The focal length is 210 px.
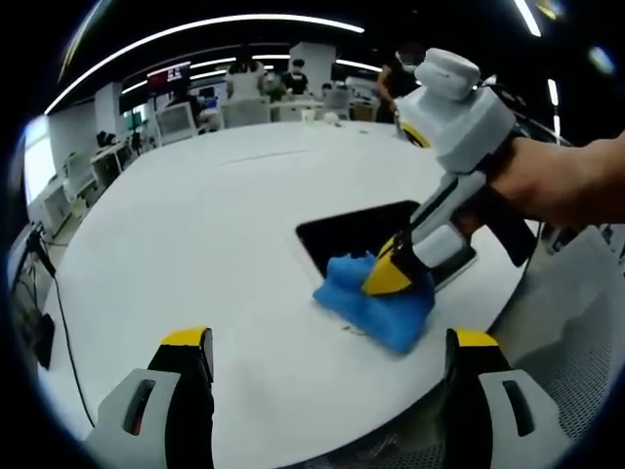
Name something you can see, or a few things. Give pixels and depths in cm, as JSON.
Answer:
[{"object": "white round table", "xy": [195, 244], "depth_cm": 25.2}]

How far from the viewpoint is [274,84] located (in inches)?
114.96

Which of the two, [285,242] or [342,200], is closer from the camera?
[285,242]

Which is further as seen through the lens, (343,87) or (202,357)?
(343,87)

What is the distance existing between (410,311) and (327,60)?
5417mm

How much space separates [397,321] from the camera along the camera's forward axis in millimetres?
158

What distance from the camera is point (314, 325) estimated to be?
18.1cm

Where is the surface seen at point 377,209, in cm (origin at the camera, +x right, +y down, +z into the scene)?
(8.9, -4.6, 32.7)

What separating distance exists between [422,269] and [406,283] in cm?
1.8

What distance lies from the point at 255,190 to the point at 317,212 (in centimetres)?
14.1

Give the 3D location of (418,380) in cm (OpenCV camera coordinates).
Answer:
(8.4, 12.6, 13.6)

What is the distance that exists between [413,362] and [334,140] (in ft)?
2.419

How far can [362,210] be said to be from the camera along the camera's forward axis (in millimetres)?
321

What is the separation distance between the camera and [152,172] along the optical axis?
487mm

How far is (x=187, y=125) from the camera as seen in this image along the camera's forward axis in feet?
5.186

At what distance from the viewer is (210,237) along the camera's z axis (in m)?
0.265

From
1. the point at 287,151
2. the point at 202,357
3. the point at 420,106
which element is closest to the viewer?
the point at 202,357

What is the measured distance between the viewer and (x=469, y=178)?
0.099m
